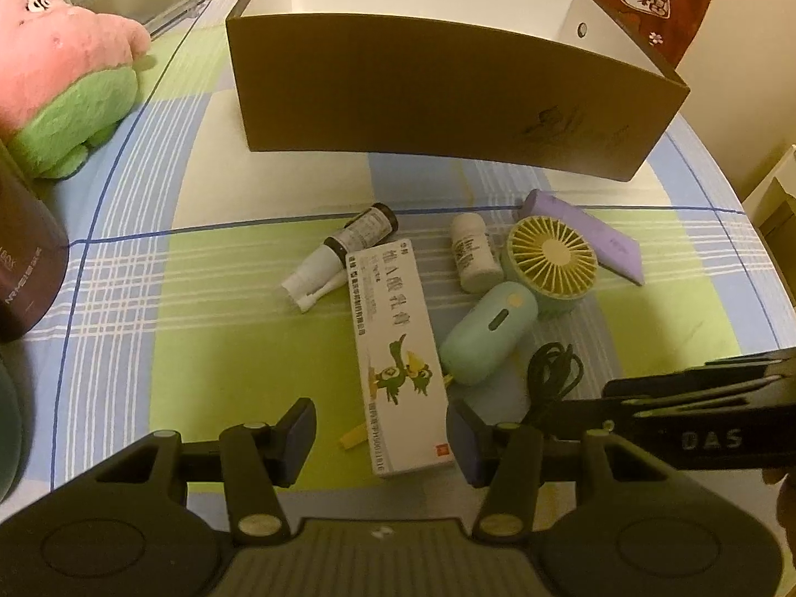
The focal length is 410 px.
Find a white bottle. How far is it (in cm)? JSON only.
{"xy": [469, 255], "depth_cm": 24.4}
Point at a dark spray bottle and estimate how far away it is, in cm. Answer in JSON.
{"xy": [356, 236], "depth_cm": 24.5}
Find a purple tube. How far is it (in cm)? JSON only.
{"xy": [607, 236], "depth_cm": 27.1}
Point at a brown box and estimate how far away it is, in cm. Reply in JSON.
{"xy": [447, 95], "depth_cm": 25.5}
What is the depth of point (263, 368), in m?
0.225
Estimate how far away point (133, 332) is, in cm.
22.5
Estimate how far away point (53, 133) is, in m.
0.224
